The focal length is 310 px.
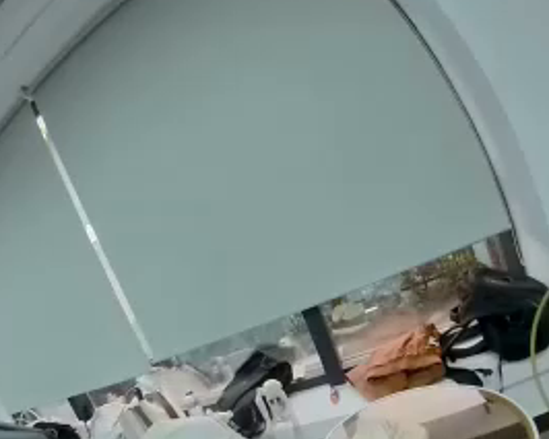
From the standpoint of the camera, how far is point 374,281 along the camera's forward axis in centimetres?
129.5

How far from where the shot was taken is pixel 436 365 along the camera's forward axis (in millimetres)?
1074

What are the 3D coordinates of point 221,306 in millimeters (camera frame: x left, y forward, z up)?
(227, 1370, -383)

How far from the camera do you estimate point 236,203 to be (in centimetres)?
137.7

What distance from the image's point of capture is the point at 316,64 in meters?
1.355

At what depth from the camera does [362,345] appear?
5.125 feet

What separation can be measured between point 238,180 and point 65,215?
0.981 m

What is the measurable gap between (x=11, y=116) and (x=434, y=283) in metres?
2.545

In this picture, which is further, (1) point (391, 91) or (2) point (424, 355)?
(1) point (391, 91)

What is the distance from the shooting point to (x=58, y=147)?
1515 mm

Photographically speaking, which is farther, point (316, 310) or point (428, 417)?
point (316, 310)

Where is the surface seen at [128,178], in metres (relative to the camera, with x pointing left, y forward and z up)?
(0.680, 1.448, 0.230)

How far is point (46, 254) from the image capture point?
1.512 meters

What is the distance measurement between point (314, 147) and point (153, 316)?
1.061 m

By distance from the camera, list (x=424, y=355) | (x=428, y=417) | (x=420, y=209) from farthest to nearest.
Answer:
(x=420, y=209)
(x=424, y=355)
(x=428, y=417)

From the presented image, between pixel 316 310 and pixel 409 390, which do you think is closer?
pixel 409 390

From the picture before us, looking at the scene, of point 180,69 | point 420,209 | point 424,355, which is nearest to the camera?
point 424,355

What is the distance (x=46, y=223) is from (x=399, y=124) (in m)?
1.808

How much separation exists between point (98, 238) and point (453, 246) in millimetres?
1614

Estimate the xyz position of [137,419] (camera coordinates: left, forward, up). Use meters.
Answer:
(0.636, 1.207, -0.963)

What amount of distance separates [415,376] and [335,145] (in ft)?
3.031

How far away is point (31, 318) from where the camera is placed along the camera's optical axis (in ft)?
5.008

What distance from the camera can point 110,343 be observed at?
1.444 m
